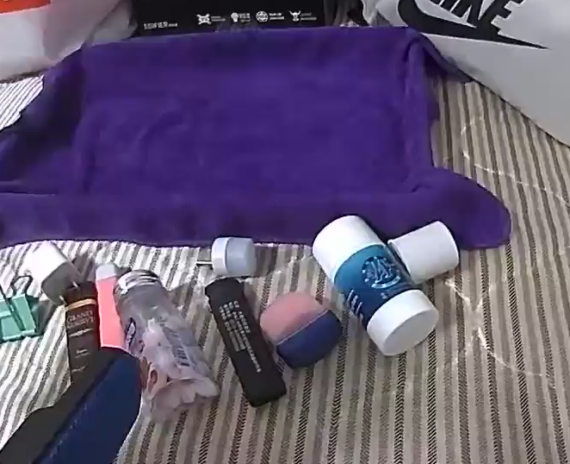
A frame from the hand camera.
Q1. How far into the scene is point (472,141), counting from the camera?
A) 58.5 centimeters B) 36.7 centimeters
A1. B) 36.7 centimeters

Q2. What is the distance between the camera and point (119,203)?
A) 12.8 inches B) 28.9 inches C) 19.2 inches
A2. A) 12.8 inches

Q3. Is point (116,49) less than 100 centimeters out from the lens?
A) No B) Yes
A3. B) Yes

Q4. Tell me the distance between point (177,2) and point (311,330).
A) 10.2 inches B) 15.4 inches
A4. B) 15.4 inches

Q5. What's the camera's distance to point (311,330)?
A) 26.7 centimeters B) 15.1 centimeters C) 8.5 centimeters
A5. A) 26.7 centimeters

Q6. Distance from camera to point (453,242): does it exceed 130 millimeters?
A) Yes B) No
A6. A) Yes

